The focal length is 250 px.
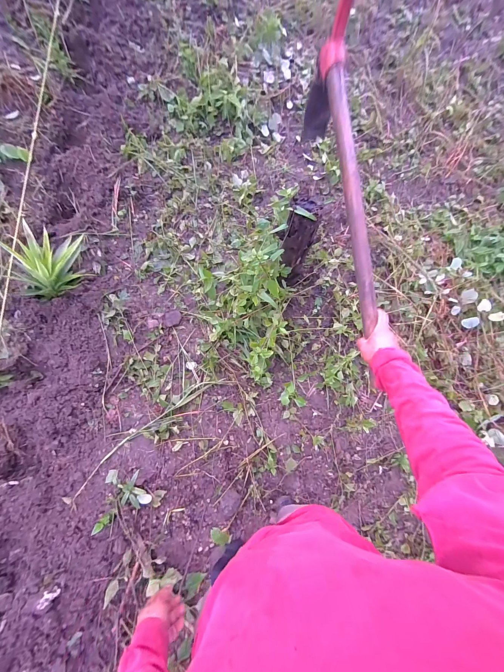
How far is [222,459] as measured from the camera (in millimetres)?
1187

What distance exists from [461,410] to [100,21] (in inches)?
115.91

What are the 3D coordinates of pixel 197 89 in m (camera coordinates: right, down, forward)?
(-0.318, -1.426, 1.474)

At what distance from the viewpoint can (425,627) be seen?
0.176 metres

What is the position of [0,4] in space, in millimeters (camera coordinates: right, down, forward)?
(-1306, -1725, 1325)

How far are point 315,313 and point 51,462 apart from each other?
140.5 cm

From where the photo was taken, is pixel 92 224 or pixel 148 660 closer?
pixel 148 660

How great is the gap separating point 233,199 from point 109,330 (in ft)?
3.219

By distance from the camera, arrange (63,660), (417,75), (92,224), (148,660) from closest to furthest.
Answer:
(148,660), (63,660), (92,224), (417,75)

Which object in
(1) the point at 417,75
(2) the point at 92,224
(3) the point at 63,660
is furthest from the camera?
(1) the point at 417,75

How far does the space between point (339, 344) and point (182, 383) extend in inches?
33.84

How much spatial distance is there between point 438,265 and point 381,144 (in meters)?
0.863

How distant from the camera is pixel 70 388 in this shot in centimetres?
111.2

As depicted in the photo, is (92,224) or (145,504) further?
(92,224)

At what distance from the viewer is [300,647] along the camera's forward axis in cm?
19.9

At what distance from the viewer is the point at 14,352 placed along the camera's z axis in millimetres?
1157

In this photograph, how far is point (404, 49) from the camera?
1.755 metres

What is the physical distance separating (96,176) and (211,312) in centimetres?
91.0

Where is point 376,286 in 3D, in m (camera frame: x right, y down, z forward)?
(0.733, -0.292, 1.494)

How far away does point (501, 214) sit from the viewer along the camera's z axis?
5.579 feet

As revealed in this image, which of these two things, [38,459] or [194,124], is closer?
[38,459]

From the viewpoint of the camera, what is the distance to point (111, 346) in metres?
1.223

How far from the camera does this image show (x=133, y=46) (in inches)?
56.85
